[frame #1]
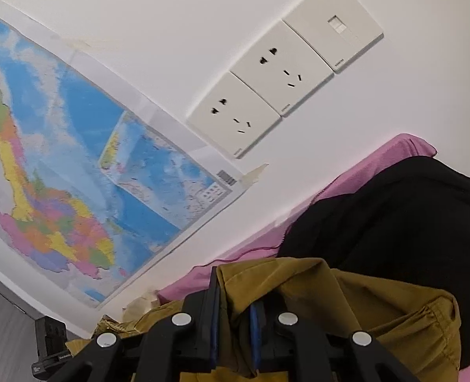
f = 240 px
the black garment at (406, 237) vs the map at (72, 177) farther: The map
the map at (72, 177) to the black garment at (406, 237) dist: 53.5 cm
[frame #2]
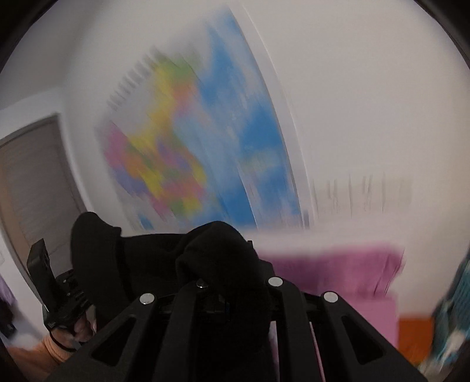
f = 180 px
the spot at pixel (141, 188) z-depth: 71.6 cm
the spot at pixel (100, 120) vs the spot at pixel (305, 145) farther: The spot at pixel (100, 120)
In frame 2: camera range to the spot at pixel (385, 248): 34.2 cm
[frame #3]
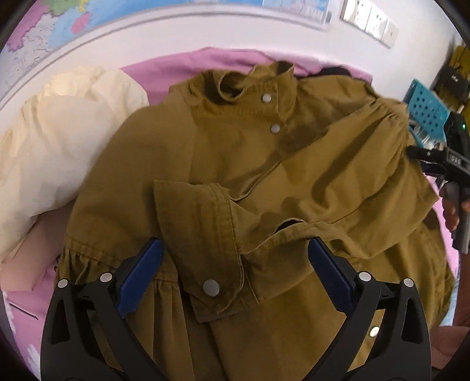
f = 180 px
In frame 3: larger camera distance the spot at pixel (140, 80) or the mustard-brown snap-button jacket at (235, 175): The spot at pixel (140, 80)
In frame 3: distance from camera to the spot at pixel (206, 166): 17.9 cm
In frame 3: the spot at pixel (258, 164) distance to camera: 18.6 cm
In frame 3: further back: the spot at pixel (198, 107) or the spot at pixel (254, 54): The spot at pixel (254, 54)
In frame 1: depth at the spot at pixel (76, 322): 100.2 cm
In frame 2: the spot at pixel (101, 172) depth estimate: 88.2 cm
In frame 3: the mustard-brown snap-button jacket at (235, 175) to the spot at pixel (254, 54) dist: 22.0 cm
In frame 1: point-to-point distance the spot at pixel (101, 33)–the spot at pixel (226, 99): 21.1 cm
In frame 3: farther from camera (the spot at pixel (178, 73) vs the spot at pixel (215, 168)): The spot at pixel (178, 73)
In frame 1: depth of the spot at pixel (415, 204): 18.1 cm
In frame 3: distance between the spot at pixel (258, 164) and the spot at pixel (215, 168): 4.5 cm
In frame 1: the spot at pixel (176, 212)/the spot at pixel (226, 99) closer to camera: The spot at pixel (226, 99)
